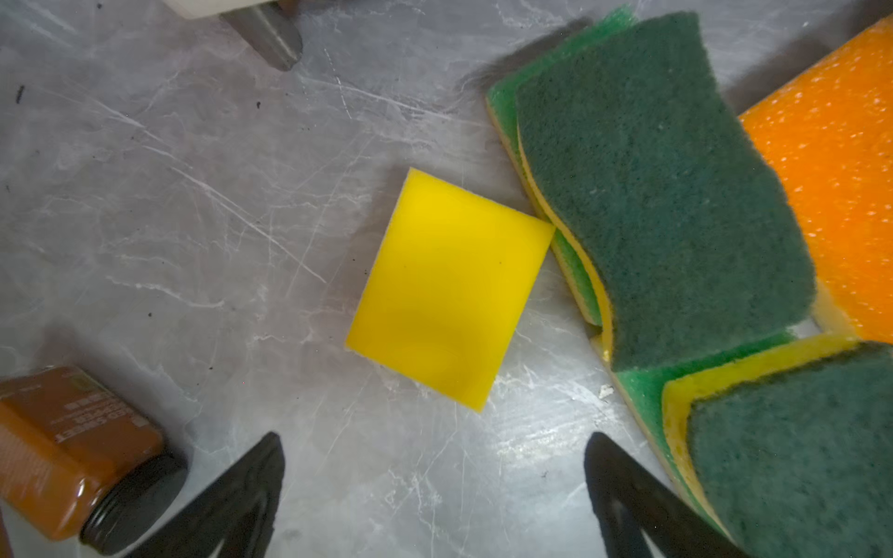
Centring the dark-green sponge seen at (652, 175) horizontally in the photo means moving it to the left.
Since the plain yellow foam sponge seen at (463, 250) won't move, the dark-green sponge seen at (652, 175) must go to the left in the image to meet it.
